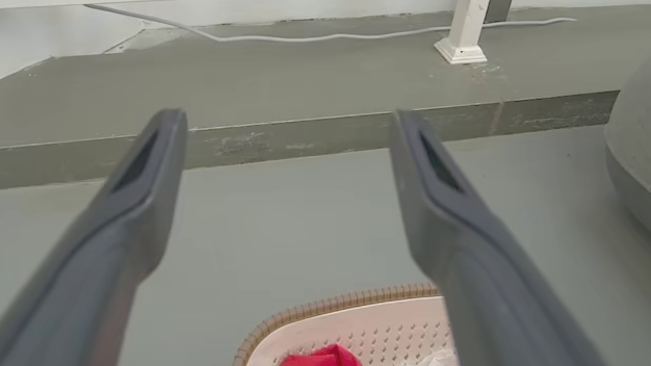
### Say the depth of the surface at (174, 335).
57.4 cm

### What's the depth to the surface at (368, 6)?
103.4 cm

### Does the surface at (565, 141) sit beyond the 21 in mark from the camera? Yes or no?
yes

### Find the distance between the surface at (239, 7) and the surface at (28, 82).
41.0 cm

